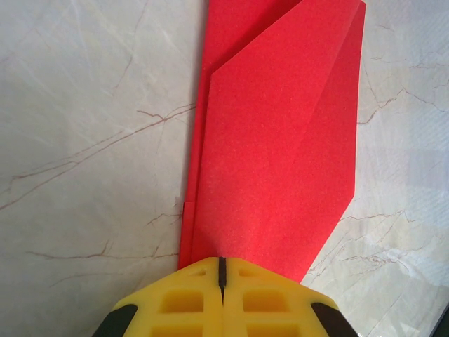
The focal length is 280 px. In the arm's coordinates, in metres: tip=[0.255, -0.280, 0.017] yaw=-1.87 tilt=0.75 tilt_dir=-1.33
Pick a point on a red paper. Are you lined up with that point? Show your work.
Red paper: at (270, 186)
Spot straight below the gripper: (216, 269)
Offset right in the image ~ 0.022 m
Offset up in the image ~ 0.027 m
Image right, in the arm's axes = (cos(yaw), sin(yaw)) = (cos(-1.87), sin(-1.87)) = (-0.295, -0.956)
Image up, in the arm's axes = (-sin(yaw), cos(yaw)) = (0.956, -0.295)
Move = offset right * image right + offset up * image up = 0.022 * (-0.295, -0.956) + 0.027 * (0.956, -0.295) = (0.019, -0.029) m
New position = tip + move = (0.255, -0.280) + (0.019, -0.029) = (0.274, -0.309) m
Distance to move = sqrt(0.019**2 + (-0.029)**2) = 0.035 m
Lined up (within 0.02 m)? 0.035 >= 0.02, so no
